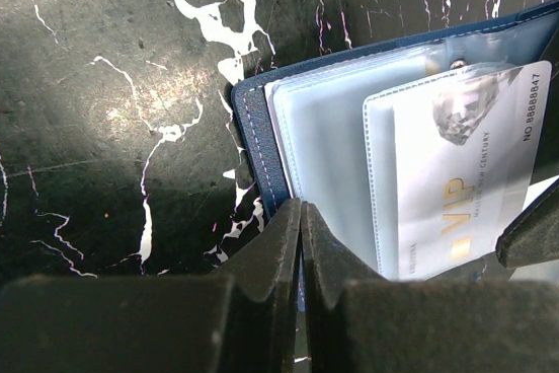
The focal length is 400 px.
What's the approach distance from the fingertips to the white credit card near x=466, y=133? 8 millimeters
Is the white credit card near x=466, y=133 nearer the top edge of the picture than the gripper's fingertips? yes
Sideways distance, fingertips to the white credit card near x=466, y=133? right: 54 millimeters
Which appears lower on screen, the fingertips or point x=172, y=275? point x=172, y=275
